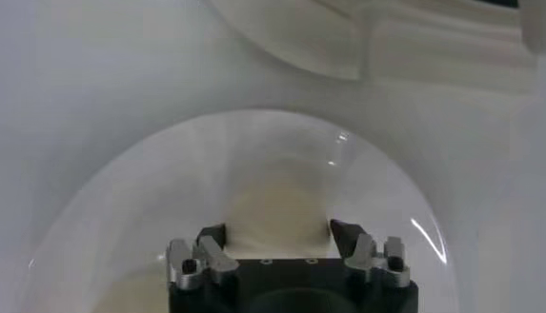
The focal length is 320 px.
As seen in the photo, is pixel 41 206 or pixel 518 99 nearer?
pixel 41 206

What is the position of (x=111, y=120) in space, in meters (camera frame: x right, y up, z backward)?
(-0.114, 0.025, -0.218)

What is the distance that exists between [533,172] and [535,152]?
0.019 m

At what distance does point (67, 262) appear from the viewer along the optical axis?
19.7 cm

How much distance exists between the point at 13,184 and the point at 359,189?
0.244 m

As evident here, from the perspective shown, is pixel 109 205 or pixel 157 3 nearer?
pixel 109 205

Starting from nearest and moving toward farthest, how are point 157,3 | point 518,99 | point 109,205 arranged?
point 109,205 < point 157,3 < point 518,99

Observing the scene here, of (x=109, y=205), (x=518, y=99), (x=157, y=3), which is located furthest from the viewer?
(x=518, y=99)

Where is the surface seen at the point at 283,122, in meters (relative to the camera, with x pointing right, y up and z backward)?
(0.007, 0.024, -0.222)

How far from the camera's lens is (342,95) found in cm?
25.5

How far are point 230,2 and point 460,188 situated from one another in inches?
9.81

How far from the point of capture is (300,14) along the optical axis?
0.806 ft

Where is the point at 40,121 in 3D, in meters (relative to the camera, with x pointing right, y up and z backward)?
(-0.158, 0.024, -0.209)

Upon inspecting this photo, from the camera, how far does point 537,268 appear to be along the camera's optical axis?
295 mm

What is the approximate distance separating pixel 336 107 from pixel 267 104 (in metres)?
0.057

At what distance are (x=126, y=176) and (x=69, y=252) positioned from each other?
60 millimetres

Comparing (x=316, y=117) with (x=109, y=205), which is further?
(x=316, y=117)

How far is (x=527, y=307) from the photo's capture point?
292 mm

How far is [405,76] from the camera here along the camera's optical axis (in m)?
0.267

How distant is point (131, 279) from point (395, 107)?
0.796ft

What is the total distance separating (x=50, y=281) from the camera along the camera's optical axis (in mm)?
194

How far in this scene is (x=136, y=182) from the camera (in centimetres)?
20.4

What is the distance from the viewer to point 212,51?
23.3cm
